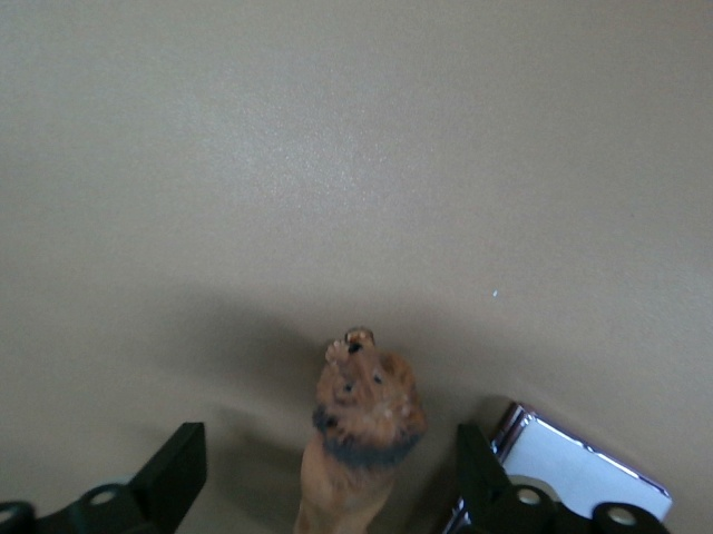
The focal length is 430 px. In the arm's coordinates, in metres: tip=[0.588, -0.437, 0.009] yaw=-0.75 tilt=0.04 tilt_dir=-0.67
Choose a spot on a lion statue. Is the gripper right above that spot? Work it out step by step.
Lion statue: at (363, 427)
Where the gripper would land: (332, 434)
Gap right in the image ≈ 0.010 m
Gap up in the image ≈ 0.023 m
Image right, in the arm's axes = (cos(yaw), sin(yaw)) = (cos(-0.75), sin(-0.75)) = (0.732, -0.682)
Image up, in the arm's axes = (-sin(yaw), cos(yaw)) = (0.682, 0.732)
Move = gap right × image right + gap up × image up = 0.010 × (0.732, -0.682) + 0.023 × (0.682, 0.732) = (0.023, 0.010) m
Goal = tip + move = (0.588, -0.437) + (0.023, 0.010) = (0.611, -0.427) m
Distance to move = √(0.023² + 0.010²) = 0.025 m
Lined up (within 0.02 m)? 0.025 ≥ 0.02, so no
